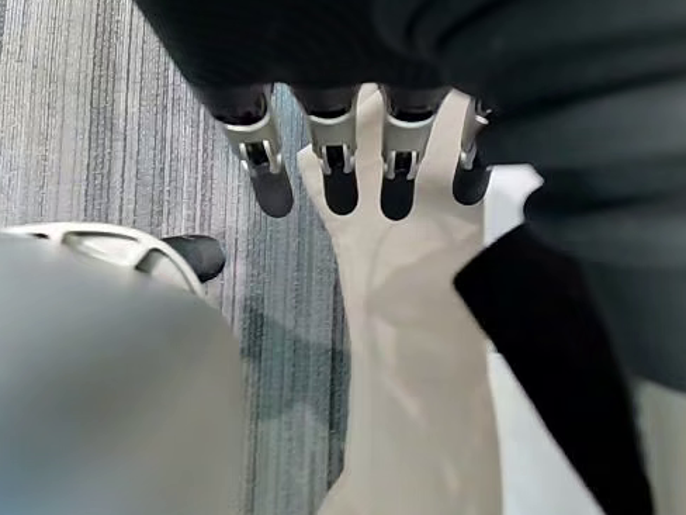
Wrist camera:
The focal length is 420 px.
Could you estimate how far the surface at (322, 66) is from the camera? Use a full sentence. The distance between the lens and the surface at (322, 66) is 7.9 centimetres.
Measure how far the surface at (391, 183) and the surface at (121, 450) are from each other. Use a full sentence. The direct distance between the surface at (391, 183) and the surface at (121, 450) works out to 14.2 centimetres.
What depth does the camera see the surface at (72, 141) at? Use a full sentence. Relative to the camera, the surface at (72, 141) sits at a depth of 54.3 centimetres.
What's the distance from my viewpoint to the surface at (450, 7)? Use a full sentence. The z-distance from the camera to the surface at (450, 7) is 5.4 centimetres.
